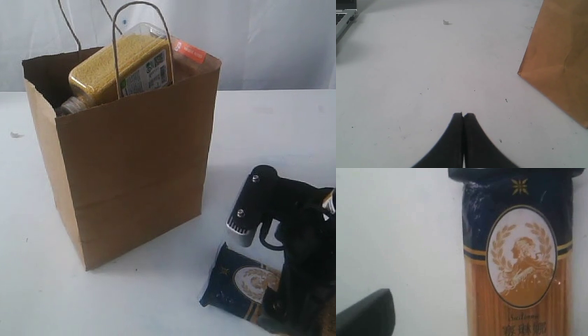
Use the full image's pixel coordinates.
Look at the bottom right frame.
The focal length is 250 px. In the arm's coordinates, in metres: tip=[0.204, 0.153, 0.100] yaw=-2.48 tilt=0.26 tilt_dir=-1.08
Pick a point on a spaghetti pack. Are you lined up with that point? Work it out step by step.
Spaghetti pack: pixel (515, 265)
Where the gripper would land: (489, 282)
Error right in the picture ≈ 0.020 m
Error up in the picture ≈ 0.014 m
Picture right, in the arm's axes = (cos(yaw), sin(yaw)) = (cos(-2.48), sin(-2.48)) = (-0.789, -0.614)
Picture up, in the arm's axes = (-sin(yaw), cos(yaw)) = (0.614, -0.789)
Move = error right × picture right + error up × picture up = 0.020 × (-0.789, -0.614) + 0.014 × (0.614, -0.789) = (-0.007, -0.023) m
Target = tip + move = (0.204, 0.153) + (-0.007, -0.023) = (0.197, 0.130) m
Length of the move = √((-0.007)² + (-0.023)²) = 0.024 m
Lined up (within 0.02 m)? 0.024 ≥ 0.02, so no
